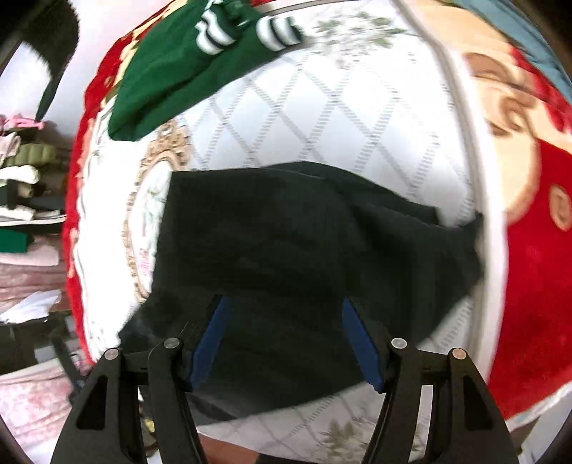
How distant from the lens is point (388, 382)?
6.1 cm

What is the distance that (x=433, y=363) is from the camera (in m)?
0.065

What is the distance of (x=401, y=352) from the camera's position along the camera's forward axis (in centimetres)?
6.9

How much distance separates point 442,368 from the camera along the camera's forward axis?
0.201 ft

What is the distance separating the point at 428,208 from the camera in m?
0.157

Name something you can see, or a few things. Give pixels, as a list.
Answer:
- red blanket (536, 286)

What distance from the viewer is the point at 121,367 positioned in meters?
0.057
